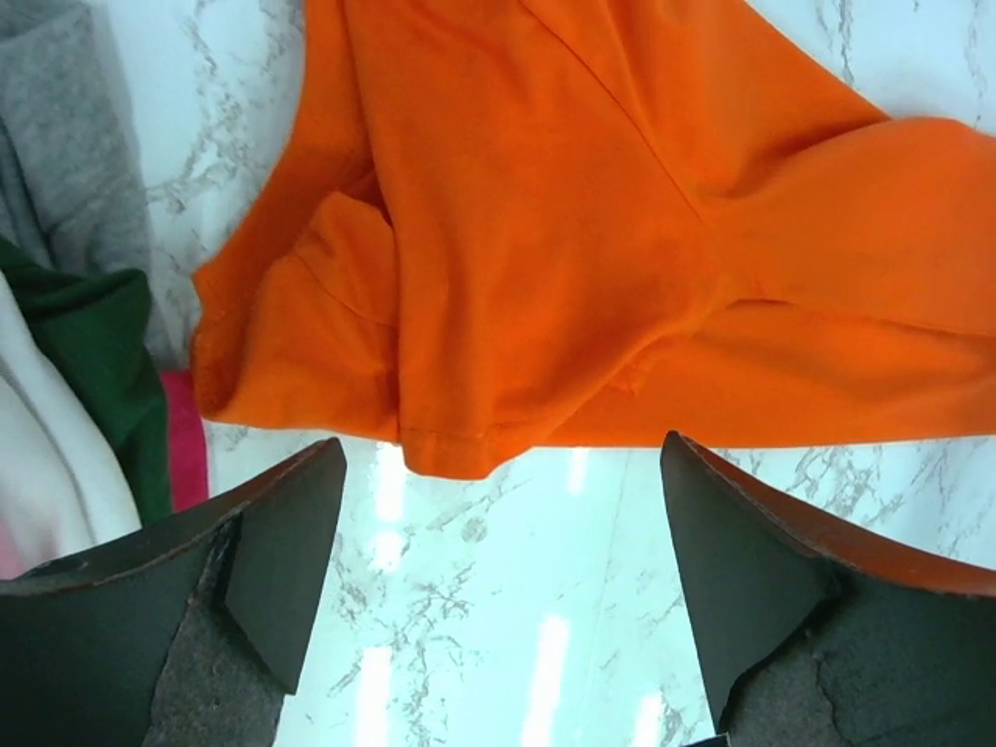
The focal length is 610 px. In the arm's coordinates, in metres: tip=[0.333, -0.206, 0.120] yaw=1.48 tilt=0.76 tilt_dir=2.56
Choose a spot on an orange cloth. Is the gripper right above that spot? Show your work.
Orange cloth: pixel (545, 221)
Spot straight below the gripper: (405, 376)
Gap right in the image ≈ 0.055 m
Gap up in the image ≈ 0.056 m
Image right, in the arm's axes = (cos(yaw), sin(yaw)) = (cos(1.48), sin(1.48)) = (0.091, 0.996)
Image up, in the arm's axes = (-sin(yaw), cos(yaw)) = (-0.996, 0.091)
Move = gap right × image right + gap up × image up = 0.055 × (0.091, 0.996) + 0.056 × (-0.996, 0.091) = (-0.051, 0.060) m
Goal = tip + move = (0.333, -0.206) + (-0.051, 0.060) = (0.282, -0.146) m
Distance to move = √((-0.051)² + 0.060²) = 0.079 m
Lined up (within 0.02 m)? 0.079 ≥ 0.02, so no
